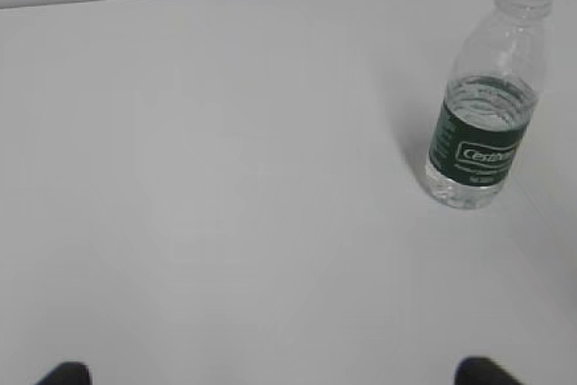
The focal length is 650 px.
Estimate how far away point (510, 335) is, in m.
0.42
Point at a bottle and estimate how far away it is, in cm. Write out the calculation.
Position in the image: (487, 98)
Edge pixels: (453, 69), (539, 95)
Apparent span = sqrt((539 - 453)^2 + (95 - 69)^2) = 90 px
Physical span ≈ 5.6 cm
Depth = focal length * physical span / apparent span = 650 * 5.6 / 90 = 40.4 cm
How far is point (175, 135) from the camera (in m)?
0.56
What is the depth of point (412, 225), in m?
0.48
